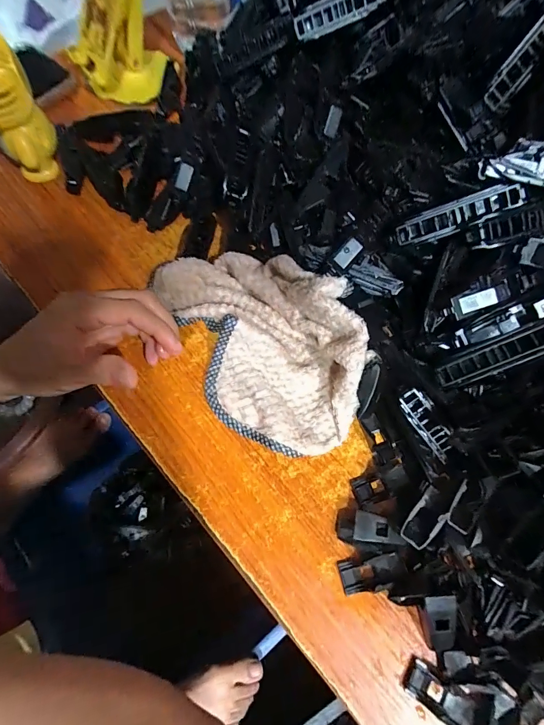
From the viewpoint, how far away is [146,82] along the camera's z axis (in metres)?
0.391

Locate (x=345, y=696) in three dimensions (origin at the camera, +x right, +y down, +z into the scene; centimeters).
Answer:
(4.3, 19.7, 20.9)

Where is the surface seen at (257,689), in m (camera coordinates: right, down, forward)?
(-0.018, 0.407, 0.442)

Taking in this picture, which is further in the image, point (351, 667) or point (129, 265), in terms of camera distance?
point (129, 265)

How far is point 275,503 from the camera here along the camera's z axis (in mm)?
248

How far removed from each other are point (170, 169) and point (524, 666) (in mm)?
436

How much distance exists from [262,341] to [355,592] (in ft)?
0.579

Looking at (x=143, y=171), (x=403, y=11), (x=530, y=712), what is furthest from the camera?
(x=143, y=171)

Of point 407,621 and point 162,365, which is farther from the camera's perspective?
point 162,365

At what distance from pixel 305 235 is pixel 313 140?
0.075m

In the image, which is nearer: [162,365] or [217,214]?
[162,365]

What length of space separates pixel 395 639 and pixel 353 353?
18.0cm

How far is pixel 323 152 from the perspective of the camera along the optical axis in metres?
0.296

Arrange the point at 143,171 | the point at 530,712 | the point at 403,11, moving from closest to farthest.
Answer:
the point at 530,712, the point at 403,11, the point at 143,171

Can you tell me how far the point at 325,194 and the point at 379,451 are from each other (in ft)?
0.663

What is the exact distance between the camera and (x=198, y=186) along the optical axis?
316 millimetres

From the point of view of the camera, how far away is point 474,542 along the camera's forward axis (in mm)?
222

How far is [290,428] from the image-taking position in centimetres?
24.9

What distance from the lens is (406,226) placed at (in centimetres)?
25.5

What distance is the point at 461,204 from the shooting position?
9.37 inches

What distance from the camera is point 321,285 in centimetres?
24.2

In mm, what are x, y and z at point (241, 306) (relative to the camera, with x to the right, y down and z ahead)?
(-24, -42, 279)

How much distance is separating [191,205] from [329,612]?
0.331 metres
